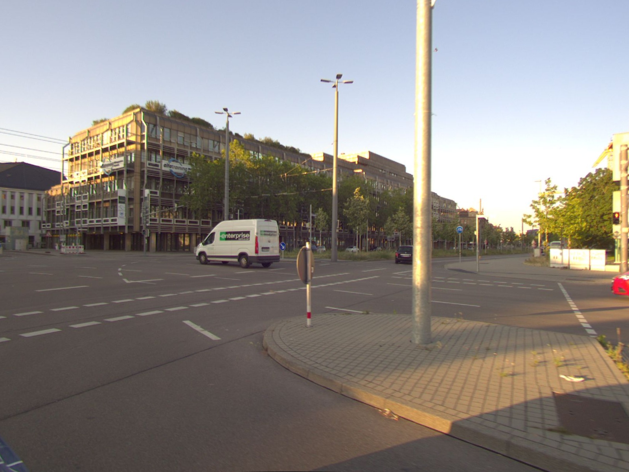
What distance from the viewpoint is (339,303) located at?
10.6 meters

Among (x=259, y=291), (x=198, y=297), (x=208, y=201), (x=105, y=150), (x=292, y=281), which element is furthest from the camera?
(x=105, y=150)

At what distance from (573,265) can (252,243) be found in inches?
921

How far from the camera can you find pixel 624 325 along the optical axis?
27.1 ft

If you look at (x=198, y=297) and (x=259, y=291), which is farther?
(x=259, y=291)

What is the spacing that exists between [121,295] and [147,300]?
1.20m

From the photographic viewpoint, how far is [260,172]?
6204 centimetres

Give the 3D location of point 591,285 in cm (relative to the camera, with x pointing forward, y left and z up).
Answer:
(1977, -1337, -231)

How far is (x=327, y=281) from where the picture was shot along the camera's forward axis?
1721cm

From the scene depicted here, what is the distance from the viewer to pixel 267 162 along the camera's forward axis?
66.4 m

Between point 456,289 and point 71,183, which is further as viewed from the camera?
point 71,183

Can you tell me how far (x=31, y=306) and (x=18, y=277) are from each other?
7945 mm

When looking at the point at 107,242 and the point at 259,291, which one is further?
the point at 107,242

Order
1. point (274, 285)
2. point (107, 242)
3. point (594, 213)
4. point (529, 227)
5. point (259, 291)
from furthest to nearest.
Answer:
point (594, 213) → point (107, 242) → point (529, 227) → point (274, 285) → point (259, 291)

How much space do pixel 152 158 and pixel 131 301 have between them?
5504 centimetres

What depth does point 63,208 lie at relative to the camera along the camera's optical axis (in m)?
68.9

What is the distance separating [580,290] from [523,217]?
22351 mm

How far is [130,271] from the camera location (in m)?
19.4

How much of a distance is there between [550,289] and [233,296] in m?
13.4

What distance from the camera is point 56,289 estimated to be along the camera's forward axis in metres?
11.6

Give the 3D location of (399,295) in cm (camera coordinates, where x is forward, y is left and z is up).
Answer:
(1288, -272, -188)

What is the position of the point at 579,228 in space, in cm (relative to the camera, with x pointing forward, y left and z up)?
(5561, -3604, 95)

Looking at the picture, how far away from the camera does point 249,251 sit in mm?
21510
